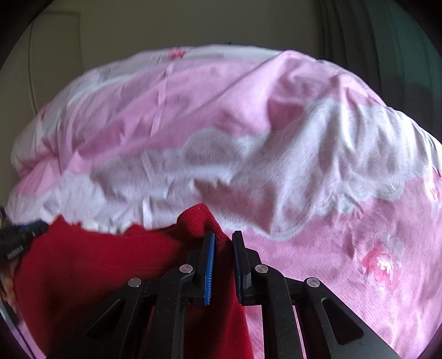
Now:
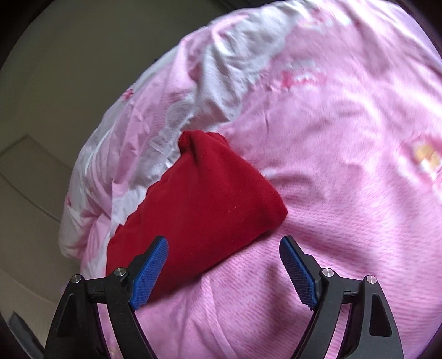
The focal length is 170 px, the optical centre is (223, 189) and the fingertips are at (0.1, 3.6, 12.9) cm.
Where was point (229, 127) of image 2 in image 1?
[263, 245]
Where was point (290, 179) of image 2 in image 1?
out of view
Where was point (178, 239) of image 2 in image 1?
out of view
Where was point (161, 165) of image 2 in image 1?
[138, 194]
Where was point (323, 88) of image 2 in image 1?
[387, 298]
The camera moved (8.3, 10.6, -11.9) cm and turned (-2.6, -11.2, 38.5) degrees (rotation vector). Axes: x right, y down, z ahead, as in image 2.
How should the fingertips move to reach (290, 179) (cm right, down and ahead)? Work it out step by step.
In image 1: out of view, so can't triangulate
Depth by eye ≈ 15.8 cm
Right of the camera ≈ 6.6 cm
Down from the camera ≈ -1.0 cm
Offset = (right, down, depth) − fingertips = (6.6, -1.0, 15.8) − (0.1, 3.6, 12.9) = (6.5, -4.6, 2.9) cm
Would closing now pinch that exact spot? no
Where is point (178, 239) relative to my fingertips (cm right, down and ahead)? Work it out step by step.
In image 1: out of view, so can't triangulate
Depth by eye ≈ 16.8 cm
Right of the camera ≈ -4.7 cm
Down from the camera ≈ 5.1 cm
Offset = (right, down, depth) − fingertips = (-4.7, 5.1, 16.8) − (0.1, 3.6, 12.9) = (-4.8, 1.5, 3.9) cm
Would closing now pinch that exact spot? no
